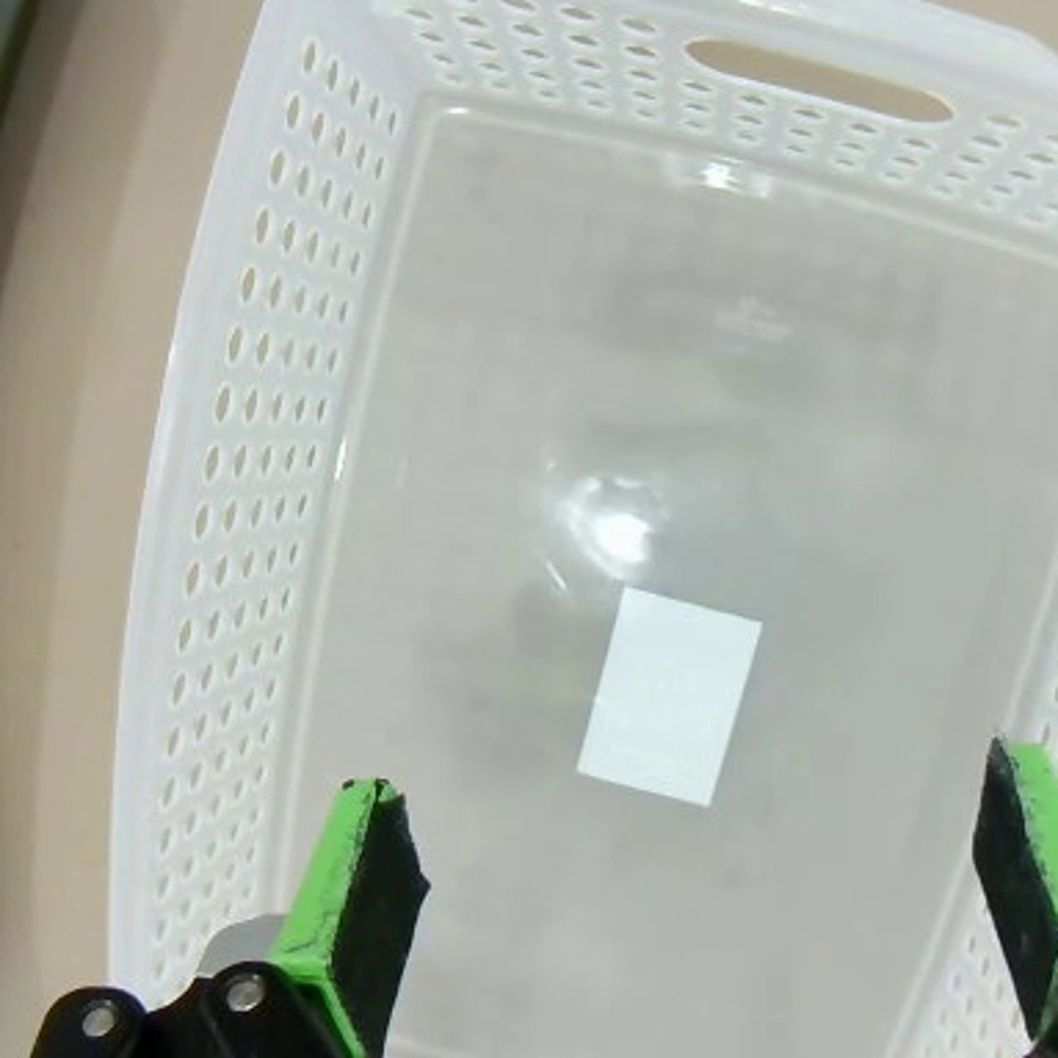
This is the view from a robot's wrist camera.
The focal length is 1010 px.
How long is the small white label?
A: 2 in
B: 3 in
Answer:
A
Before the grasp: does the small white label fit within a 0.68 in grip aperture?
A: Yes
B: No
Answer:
B
